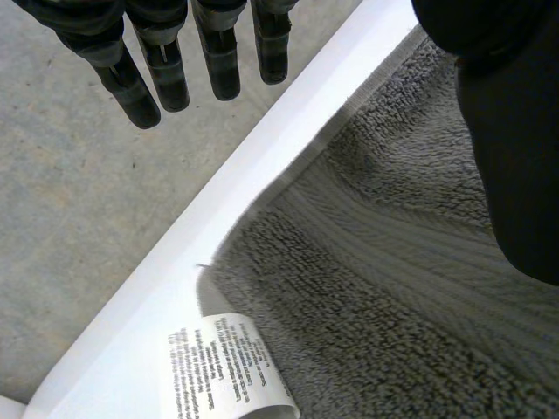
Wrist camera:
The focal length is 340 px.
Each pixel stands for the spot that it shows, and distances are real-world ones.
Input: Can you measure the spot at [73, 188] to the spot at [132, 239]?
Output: Around 4.2 inches
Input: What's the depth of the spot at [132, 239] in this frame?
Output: Around 20.4 inches
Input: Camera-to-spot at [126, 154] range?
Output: Around 19.6 inches
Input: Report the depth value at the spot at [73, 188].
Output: Around 18.8 inches
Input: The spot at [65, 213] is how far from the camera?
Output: Around 18.8 inches
